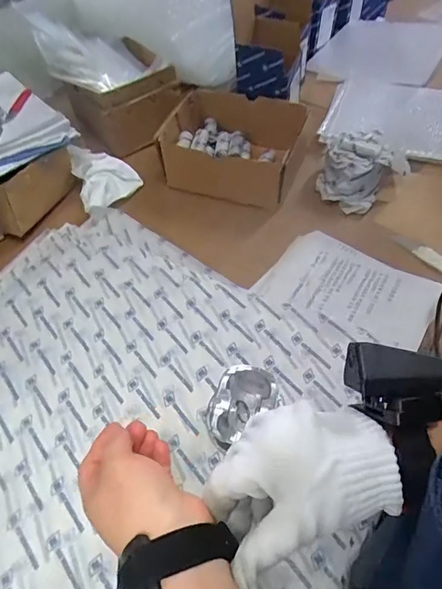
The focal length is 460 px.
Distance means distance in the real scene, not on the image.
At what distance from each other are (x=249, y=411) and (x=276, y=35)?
706mm

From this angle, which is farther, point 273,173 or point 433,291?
point 273,173

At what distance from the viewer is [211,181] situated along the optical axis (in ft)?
2.29

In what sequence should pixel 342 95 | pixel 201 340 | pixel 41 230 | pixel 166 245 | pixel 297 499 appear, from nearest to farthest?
pixel 297 499, pixel 201 340, pixel 166 245, pixel 41 230, pixel 342 95

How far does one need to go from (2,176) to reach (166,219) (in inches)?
9.79

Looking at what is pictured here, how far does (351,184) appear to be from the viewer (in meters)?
0.69

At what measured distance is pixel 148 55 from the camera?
835 mm

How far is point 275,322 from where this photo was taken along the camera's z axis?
553 mm

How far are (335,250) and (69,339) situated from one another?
0.38 m

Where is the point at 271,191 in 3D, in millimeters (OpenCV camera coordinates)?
(77, -158, 700)

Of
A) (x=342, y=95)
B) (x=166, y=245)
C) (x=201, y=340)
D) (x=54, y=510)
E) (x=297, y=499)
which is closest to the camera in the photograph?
(x=297, y=499)

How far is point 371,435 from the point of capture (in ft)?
0.91

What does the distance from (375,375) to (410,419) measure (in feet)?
0.10

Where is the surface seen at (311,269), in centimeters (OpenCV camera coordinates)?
(12.6, -3.5, 63.3)

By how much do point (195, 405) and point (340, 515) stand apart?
0.25 meters

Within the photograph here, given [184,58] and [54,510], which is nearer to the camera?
[54,510]

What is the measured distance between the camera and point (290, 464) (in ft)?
0.87

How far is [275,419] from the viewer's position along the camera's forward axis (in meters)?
0.29

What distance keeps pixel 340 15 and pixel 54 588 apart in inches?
47.42

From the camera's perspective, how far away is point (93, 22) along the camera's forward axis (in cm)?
96.5

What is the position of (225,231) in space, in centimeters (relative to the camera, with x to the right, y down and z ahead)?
(0.7, -9.9, 71.8)

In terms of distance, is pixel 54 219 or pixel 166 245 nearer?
pixel 166 245

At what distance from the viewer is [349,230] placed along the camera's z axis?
667 millimetres
